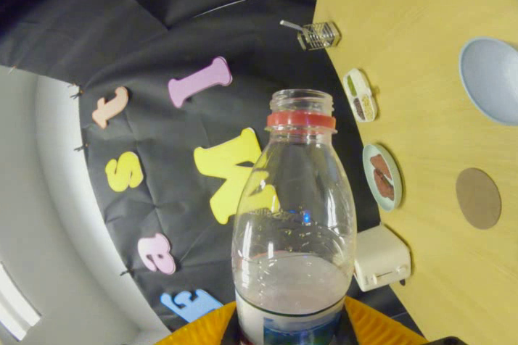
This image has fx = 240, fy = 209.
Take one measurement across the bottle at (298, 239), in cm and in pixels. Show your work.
Actual size ~ 5.1 cm
Opposite edges: (233, 236), (354, 243)
Apparent size = sqrt((354 - 233)**2 + (243 - 236)**2) = 121 px
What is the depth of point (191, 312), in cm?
102.4
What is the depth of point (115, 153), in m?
0.807
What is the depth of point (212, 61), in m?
0.692
